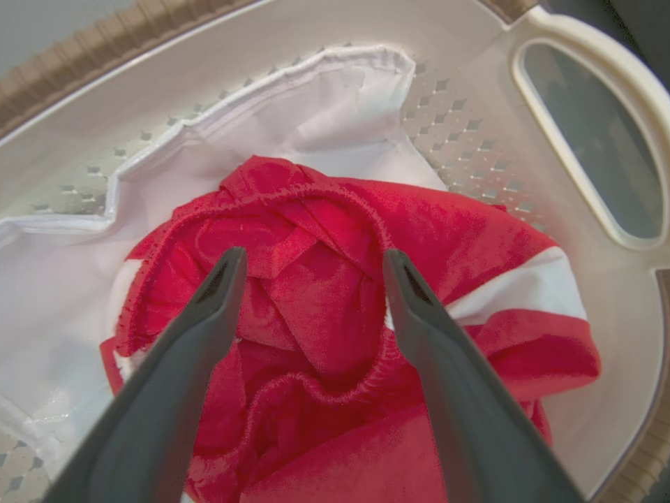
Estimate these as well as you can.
The actual distance between the bunched red clothing at (312, 308) and point (573, 306) is close to 11.8 centimetres.
The basket at (626, 335) and point (514, 115) sit about 11.1 centimetres from each other.
The basket at (626, 335) appears at a camera distance of 16.0 centimetres.
The Euclidean distance from point (111, 358) to point (315, 468) measures 10.8 centimetres.
